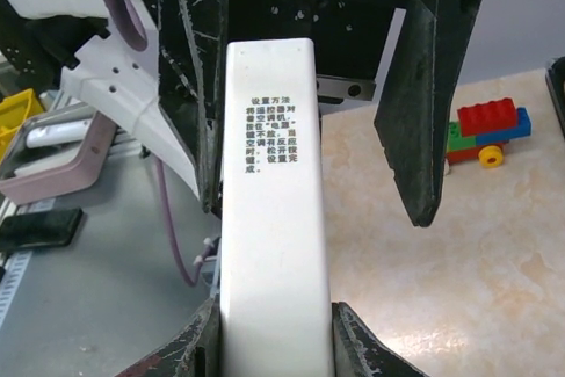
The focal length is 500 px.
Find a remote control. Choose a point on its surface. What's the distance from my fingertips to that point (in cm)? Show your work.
Where the fingertips would meet: at (280, 313), depth ~ 14.9 cm
Remote control: at (275, 194), depth ~ 13.9 cm
Forward = object depth - fingertip depth = 13.9 - 14.9 = -1.0 cm
Right of the fingertips ~ -0.1 cm
Down from the fingertips ~ -3.4 cm
Distance = sqrt(forward**2 + right**2 + down**2) = sqrt((-1.0)**2 + (-0.1)**2 + (-3.4)**2) = 3.5 cm
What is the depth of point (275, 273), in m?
0.129
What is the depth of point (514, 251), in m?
0.553
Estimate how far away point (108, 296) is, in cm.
69.9
